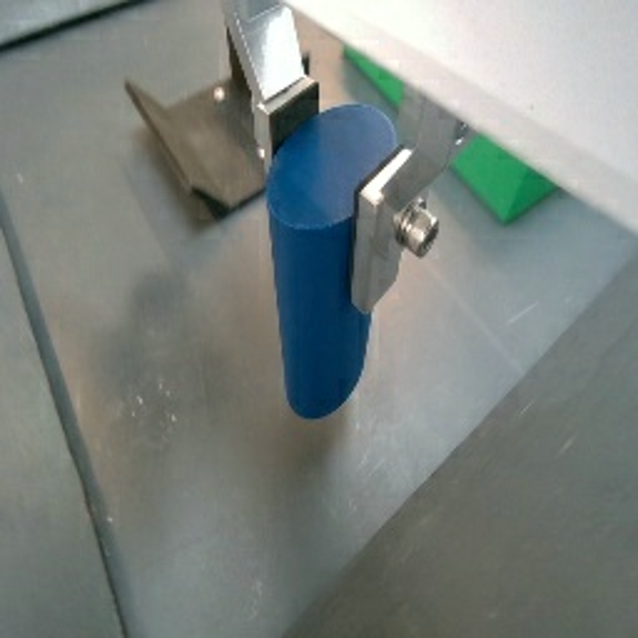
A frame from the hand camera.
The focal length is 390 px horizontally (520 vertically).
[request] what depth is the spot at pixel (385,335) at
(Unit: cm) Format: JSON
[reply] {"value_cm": 26.6}
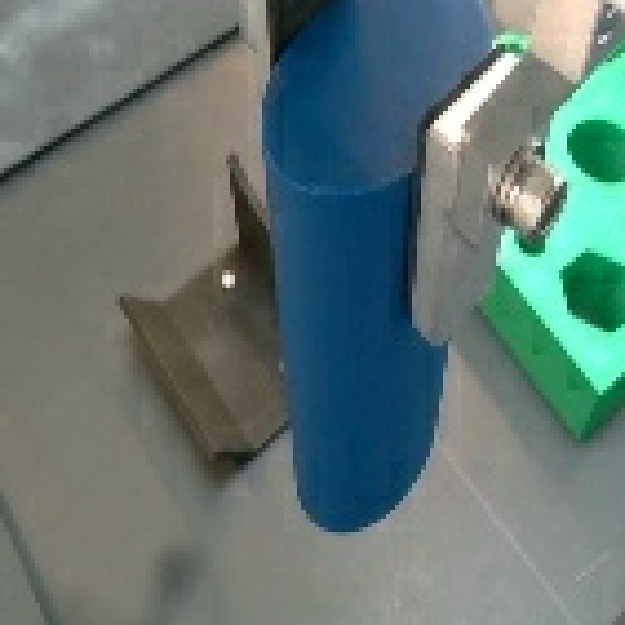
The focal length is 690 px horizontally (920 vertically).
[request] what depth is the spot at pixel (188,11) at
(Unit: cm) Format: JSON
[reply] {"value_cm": 64.7}
